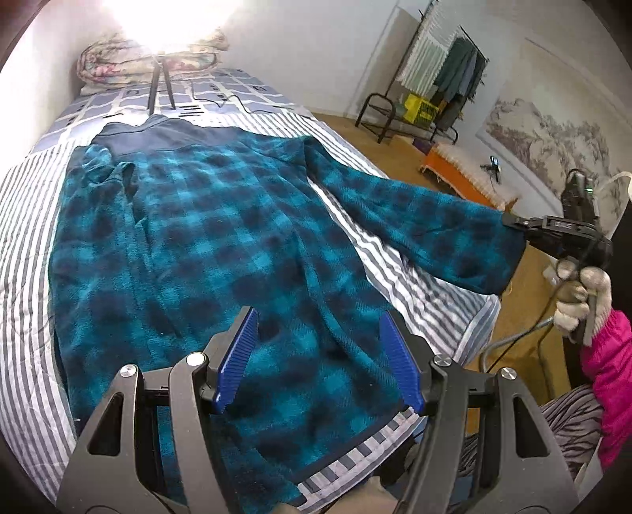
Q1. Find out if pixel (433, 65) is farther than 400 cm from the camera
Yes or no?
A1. no

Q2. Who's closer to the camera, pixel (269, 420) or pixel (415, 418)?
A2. pixel (269, 420)

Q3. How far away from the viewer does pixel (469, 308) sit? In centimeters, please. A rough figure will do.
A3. 36 cm

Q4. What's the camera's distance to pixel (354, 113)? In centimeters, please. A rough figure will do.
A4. 225 cm

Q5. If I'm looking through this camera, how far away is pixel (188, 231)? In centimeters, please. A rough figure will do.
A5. 27 cm

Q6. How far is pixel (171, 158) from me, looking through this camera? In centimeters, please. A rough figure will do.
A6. 34 cm

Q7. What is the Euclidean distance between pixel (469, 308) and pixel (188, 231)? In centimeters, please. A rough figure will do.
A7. 46 cm

